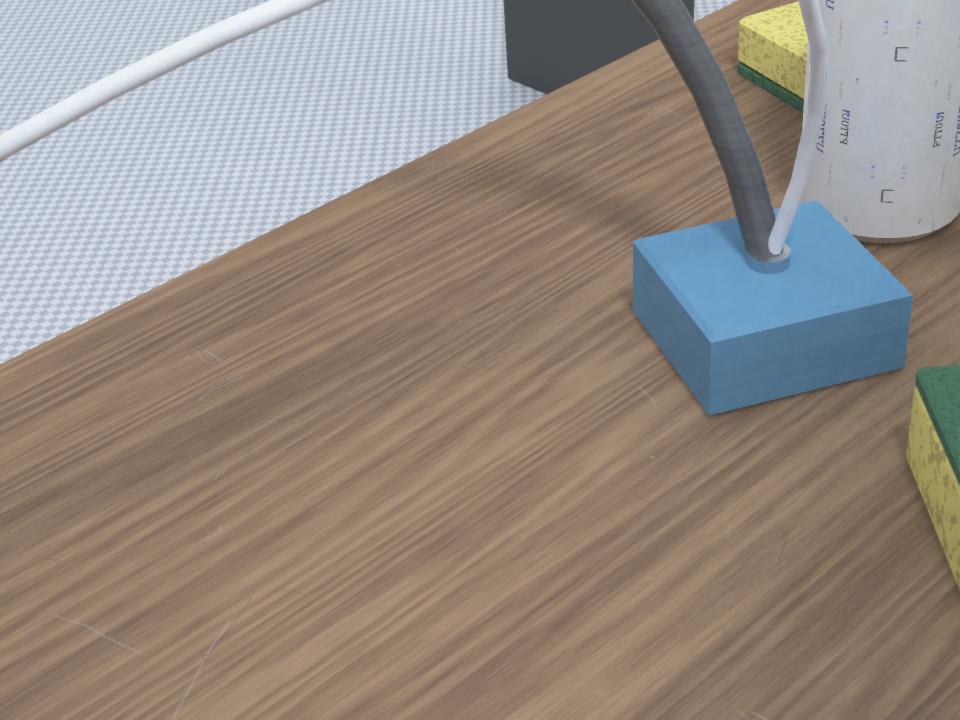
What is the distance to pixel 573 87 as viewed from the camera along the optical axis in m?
0.756

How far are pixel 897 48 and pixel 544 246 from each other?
0.514 ft

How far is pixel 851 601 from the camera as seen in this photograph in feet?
1.531

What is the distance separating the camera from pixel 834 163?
0.610 m

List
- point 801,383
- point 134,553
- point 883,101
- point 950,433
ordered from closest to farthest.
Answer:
point 950,433
point 134,553
point 801,383
point 883,101

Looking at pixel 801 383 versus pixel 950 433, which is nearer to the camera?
pixel 950 433

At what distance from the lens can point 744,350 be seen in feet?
1.734

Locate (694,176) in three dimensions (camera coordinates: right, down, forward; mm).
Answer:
(92, -78, 679)

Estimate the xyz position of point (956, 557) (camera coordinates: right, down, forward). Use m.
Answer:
(0.140, 0.058, 0.466)

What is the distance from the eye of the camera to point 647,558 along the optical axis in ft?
1.598

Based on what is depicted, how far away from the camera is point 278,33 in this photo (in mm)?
3040

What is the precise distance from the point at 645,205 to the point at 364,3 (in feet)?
8.436

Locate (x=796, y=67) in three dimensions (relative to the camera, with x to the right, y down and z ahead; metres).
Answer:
(0.142, -0.131, 0.711)

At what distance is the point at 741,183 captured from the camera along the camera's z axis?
54.7 centimetres

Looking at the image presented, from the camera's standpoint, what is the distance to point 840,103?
0.595m

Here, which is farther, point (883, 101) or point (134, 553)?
point (883, 101)

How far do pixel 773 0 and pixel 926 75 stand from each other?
260 millimetres

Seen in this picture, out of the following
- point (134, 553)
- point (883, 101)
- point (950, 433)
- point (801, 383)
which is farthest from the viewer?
point (883, 101)

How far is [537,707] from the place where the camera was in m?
0.441

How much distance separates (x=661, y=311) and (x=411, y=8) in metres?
2.630

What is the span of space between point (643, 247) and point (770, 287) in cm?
5.2

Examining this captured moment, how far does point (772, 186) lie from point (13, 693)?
1.224 feet

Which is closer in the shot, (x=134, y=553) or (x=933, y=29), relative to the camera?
(x=134, y=553)
